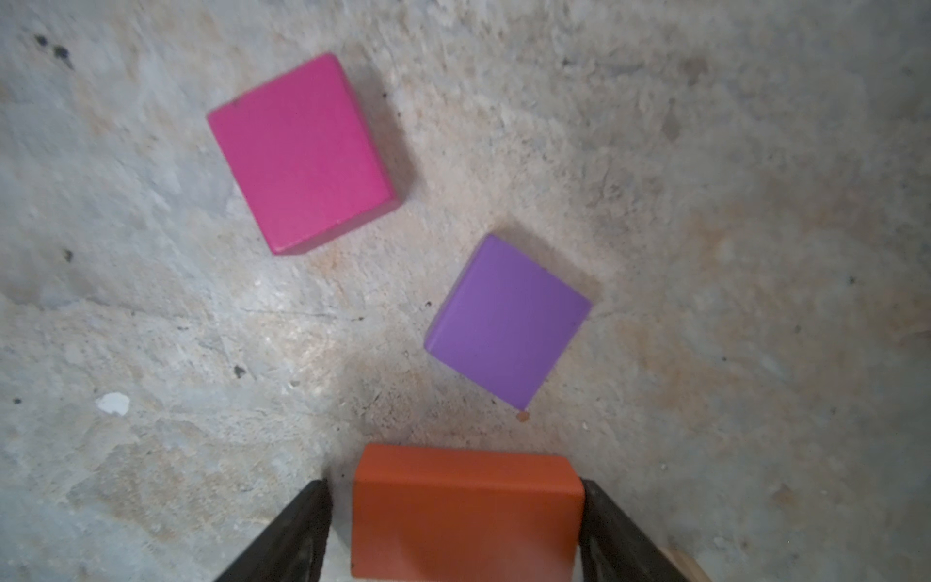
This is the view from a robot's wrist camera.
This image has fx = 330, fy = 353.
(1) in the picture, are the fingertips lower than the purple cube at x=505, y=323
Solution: yes
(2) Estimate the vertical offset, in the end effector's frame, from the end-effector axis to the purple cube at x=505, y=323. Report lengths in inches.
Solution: 2.0 up
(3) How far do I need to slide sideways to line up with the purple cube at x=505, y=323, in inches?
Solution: 0.6 right
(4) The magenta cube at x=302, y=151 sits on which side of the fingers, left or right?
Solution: left
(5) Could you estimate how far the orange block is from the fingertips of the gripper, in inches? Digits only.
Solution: 0.5
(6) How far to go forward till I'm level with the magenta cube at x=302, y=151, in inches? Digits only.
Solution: 0.6
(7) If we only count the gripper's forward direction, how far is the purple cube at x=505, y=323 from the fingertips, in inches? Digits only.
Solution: 0.2
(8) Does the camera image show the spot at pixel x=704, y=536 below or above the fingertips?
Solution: below
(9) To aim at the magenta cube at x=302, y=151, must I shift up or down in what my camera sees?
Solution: up
